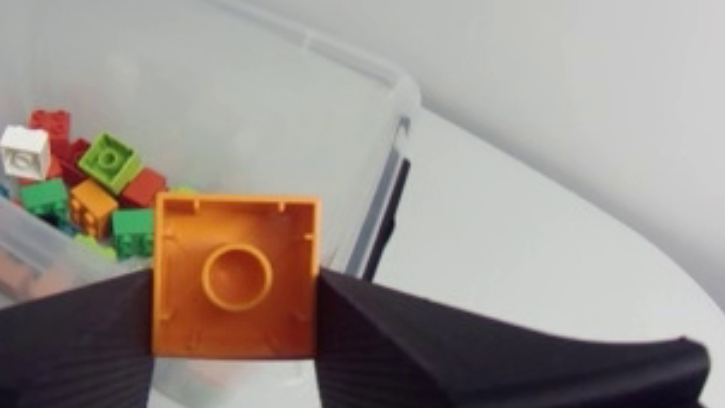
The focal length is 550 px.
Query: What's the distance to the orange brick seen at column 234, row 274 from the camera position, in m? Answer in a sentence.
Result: The camera is separated from the orange brick seen at column 234, row 274 by 0.095 m.
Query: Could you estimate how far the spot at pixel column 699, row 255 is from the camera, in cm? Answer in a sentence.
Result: The distance from the camera to the spot at pixel column 699, row 255 is 57.5 cm.
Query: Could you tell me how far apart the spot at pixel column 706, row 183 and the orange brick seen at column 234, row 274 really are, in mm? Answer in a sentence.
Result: The real-world distance between the spot at pixel column 706, row 183 and the orange brick seen at column 234, row 274 is approximately 585 mm.
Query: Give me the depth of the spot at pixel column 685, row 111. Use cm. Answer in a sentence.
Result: The depth of the spot at pixel column 685, row 111 is 47.8 cm.
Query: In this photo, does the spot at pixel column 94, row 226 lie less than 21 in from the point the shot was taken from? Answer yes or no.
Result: yes
